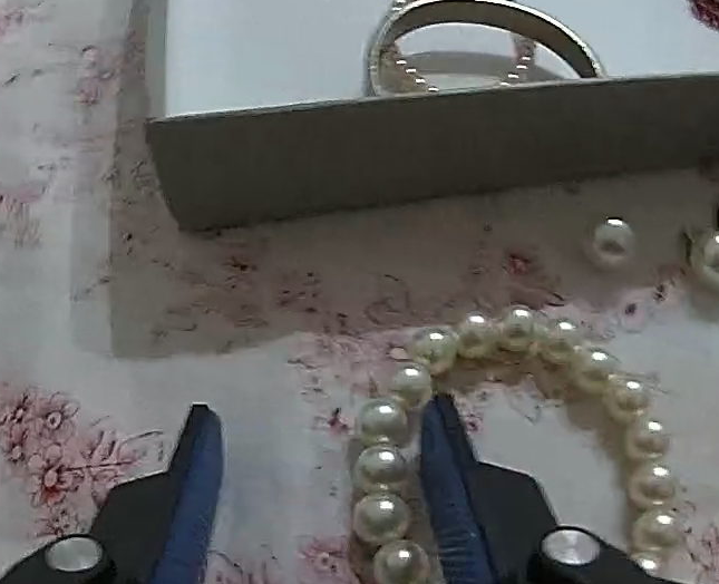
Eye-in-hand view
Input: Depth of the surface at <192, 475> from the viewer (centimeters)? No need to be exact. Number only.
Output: 10
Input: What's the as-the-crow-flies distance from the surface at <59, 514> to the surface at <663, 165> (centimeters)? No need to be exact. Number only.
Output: 17
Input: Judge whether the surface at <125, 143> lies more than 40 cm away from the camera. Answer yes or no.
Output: No
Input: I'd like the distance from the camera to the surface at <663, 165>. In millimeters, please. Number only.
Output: 170
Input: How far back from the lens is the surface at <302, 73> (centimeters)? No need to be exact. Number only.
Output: 20
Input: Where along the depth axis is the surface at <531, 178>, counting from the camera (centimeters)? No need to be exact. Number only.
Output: 16
